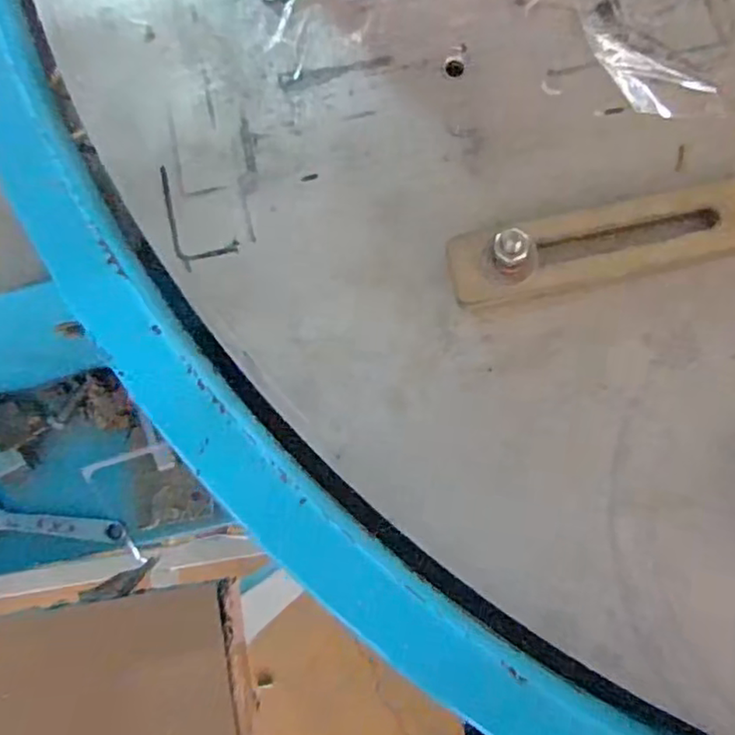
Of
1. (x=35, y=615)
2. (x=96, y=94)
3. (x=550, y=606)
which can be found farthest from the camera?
(x=35, y=615)

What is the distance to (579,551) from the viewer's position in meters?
0.247

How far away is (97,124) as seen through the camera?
302 mm

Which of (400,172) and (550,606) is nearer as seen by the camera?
(550,606)

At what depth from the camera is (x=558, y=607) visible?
24.4 centimetres

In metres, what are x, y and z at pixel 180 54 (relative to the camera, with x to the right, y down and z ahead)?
(-0.085, -0.144, 0.303)

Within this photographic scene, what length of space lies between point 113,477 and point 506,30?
40.3cm

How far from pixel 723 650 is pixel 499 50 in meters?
0.276

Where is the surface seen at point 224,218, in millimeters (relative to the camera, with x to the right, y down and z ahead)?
(-63, -66, 288)

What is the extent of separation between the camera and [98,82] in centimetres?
30.6

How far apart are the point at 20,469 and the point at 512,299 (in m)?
0.418

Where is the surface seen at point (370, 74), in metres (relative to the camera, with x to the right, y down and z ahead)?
(0.003, -0.132, 0.289)

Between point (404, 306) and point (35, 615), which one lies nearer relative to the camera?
point (404, 306)

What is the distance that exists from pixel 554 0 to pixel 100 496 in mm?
442

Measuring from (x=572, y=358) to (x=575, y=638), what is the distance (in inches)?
4.58

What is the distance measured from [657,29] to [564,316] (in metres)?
0.140

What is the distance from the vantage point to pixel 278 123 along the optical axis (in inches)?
11.46

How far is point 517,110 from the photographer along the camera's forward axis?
0.275m

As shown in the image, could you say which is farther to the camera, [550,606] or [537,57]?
[537,57]

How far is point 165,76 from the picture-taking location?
302 millimetres

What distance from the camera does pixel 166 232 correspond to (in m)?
0.294

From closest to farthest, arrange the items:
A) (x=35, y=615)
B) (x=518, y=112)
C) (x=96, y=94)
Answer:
(x=518, y=112) < (x=96, y=94) < (x=35, y=615)

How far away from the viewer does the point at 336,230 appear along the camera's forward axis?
27.9 cm
